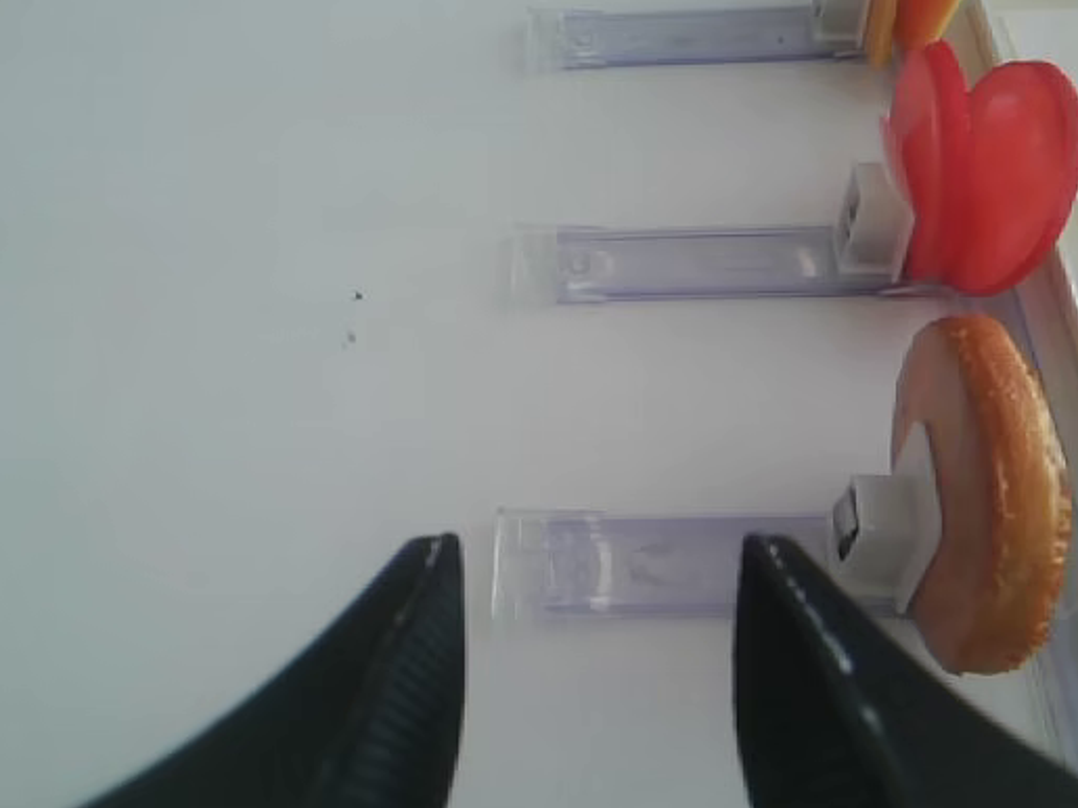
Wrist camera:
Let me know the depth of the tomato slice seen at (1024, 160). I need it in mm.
334 millimeters

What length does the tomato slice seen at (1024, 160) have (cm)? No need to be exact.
8 centimeters

